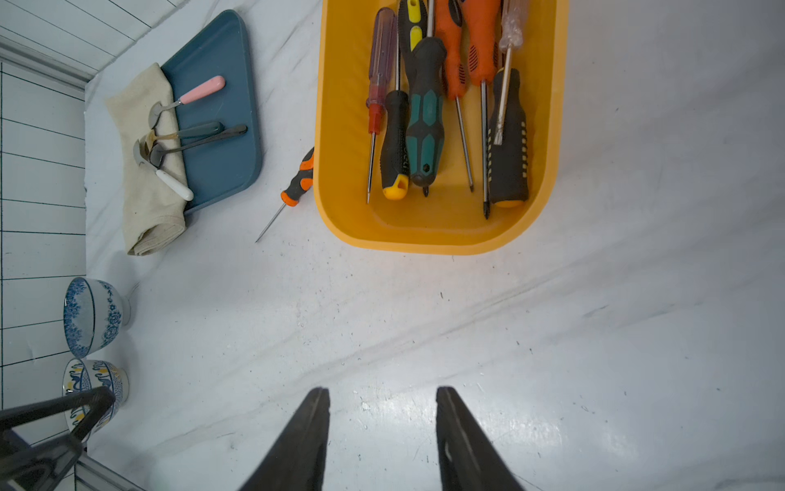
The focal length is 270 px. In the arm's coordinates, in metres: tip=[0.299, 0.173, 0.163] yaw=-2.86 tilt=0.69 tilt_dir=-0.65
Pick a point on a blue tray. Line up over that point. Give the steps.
Blue tray: pixel (222, 164)
Going straight down, the gripper lands at: (460, 324)
Offset right in the picture: about -0.308 m
Offset up in the picture: about 0.169 m
Picture right, in the arm's axes = (cos(yaw), sin(yaw)) = (cos(-2.86), sin(-2.86)) = (-0.961, -0.278)
Picture up, in the arm's axes = (-sin(yaw), cos(yaw)) = (0.278, -0.961)
Move = offset right * picture right + offset up * picture up = -0.308 * (-0.961, -0.278) + 0.169 * (0.278, -0.961) = (0.343, -0.077) m
New position = tip + move = (0.299, 0.173) + (0.343, -0.077) = (0.642, 0.096) m
Length of the move = sqrt(0.343^2 + (-0.077)^2) = 0.352 m
Lined up to begin with (within 0.02 m)? 0.352 >= 0.02, so no
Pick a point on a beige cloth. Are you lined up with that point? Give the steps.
Beige cloth: pixel (153, 222)
Going straight down, the gripper lands at: (460, 324)
Offset right in the picture: about -0.388 m
Offset up in the picture: about 0.096 m
Picture right, in the arm's axes = (cos(yaw), sin(yaw)) = (cos(-2.86), sin(-2.86)) = (-0.961, -0.278)
Picture up, in the arm's axes = (-sin(yaw), cos(yaw)) = (0.278, -0.961)
Move = offset right * picture right + offset up * picture up = -0.388 * (-0.961, -0.278) + 0.096 * (0.278, -0.961) = (0.400, 0.016) m
New position = tip + move = (0.299, 0.173) + (0.400, 0.016) = (0.699, 0.189) m
Length of the move = sqrt(0.400^2 + 0.016^2) = 0.400 m
Lined up (within 0.02 m)? 0.400 >= 0.02, so no
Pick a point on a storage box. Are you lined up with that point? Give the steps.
Storage box: pixel (440, 224)
Going straight down, the gripper lands at: (460, 324)
Offset right in the picture: about -0.016 m
Offset up in the picture: about 0.078 m
Picture right, in the arm's axes = (cos(yaw), sin(yaw)) = (cos(-2.86), sin(-2.86)) = (-0.961, -0.278)
Picture up, in the arm's axes = (-sin(yaw), cos(yaw)) = (0.278, -0.961)
Move = offset right * picture right + offset up * picture up = -0.016 * (-0.961, -0.278) + 0.078 * (0.278, -0.961) = (0.037, -0.071) m
New position = tip + move = (0.299, 0.173) + (0.037, -0.071) = (0.336, 0.102) m
Length of the move = sqrt(0.037^2 + (-0.071)^2) = 0.080 m
Lined up (within 0.02 m)? 0.080 >= 0.02, so no
